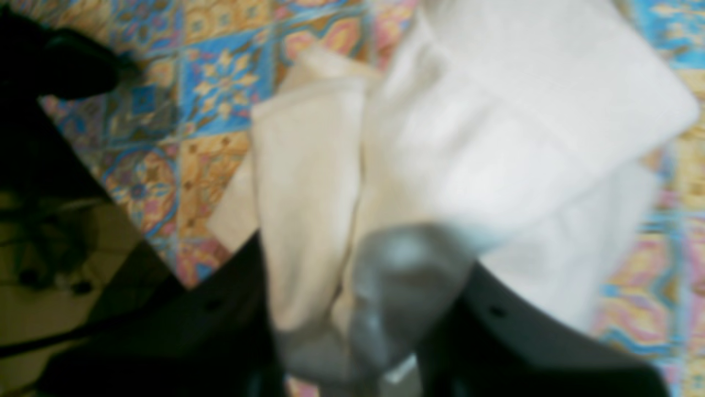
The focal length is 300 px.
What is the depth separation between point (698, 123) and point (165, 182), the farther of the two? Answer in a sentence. Along the optical axis, point (165, 182) is offset behind point (698, 123) by 9.4 centimeters.
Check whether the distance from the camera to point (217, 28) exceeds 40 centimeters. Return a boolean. False
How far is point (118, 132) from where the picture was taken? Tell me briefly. From the lens, point (118, 132) is about 28.4 centimeters away.
